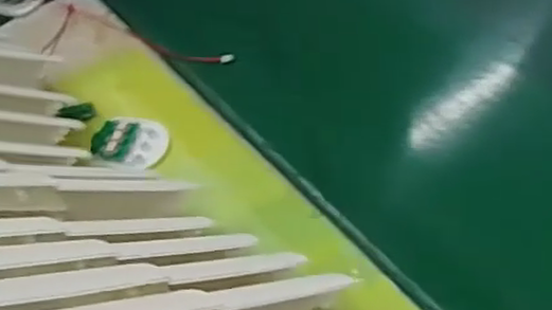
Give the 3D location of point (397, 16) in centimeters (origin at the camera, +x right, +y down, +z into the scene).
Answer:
(15.1, -17.2, 91.5)

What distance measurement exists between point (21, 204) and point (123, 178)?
0.06m

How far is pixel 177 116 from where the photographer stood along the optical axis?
1.820ft

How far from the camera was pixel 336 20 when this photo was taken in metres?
0.88

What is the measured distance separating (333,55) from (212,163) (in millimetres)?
396

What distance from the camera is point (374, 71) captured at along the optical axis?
910 mm

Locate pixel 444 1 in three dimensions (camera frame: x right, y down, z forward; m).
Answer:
(0.214, -0.195, 0.934)

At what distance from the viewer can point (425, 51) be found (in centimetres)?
93.1

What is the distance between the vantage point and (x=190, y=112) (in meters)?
0.55

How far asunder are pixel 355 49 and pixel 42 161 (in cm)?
50.9

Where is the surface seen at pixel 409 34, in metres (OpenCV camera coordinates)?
(0.167, -0.151, 0.922)

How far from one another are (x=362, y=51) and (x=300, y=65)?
0.308 feet

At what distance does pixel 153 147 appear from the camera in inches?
21.85

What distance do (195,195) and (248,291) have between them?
145 mm

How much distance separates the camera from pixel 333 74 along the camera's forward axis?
0.88m

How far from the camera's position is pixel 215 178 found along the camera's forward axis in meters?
0.51

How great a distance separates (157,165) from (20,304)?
238 mm

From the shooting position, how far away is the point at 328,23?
2.862ft
